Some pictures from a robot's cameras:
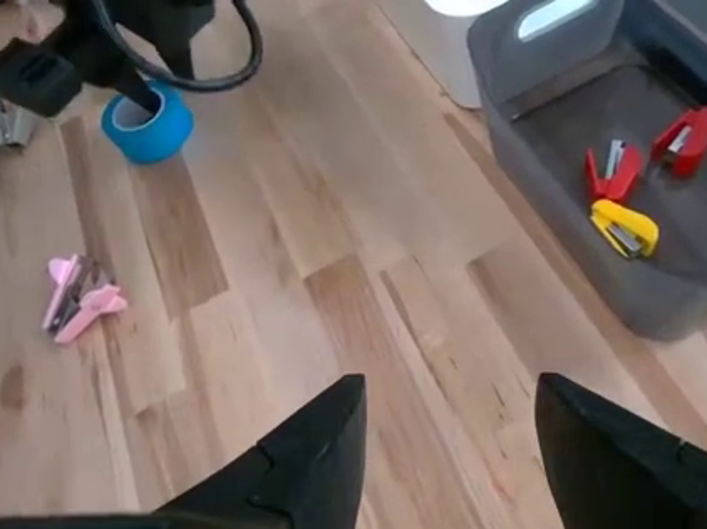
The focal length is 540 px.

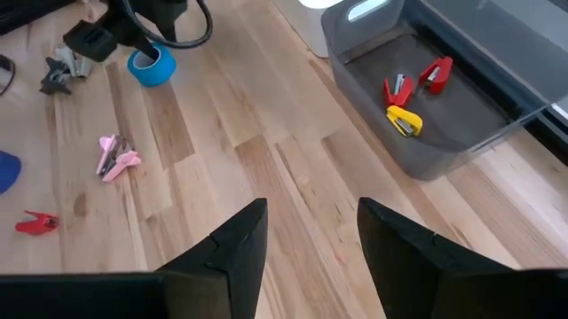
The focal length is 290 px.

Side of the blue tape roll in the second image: left.
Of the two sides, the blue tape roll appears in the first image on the left.
